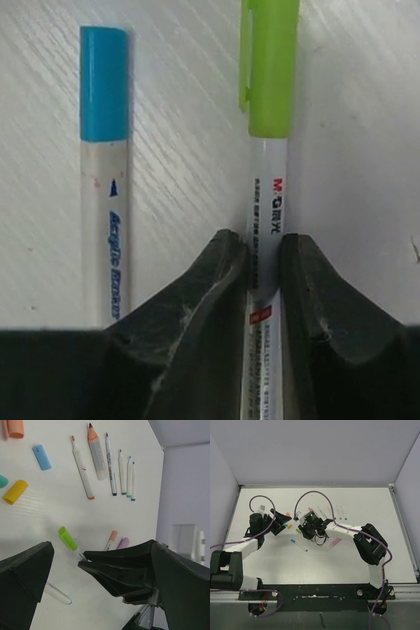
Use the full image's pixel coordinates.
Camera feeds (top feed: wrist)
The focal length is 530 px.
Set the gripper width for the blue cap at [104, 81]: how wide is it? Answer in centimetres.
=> ~1.2cm
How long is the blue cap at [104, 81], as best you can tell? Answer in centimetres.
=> ~3.0cm
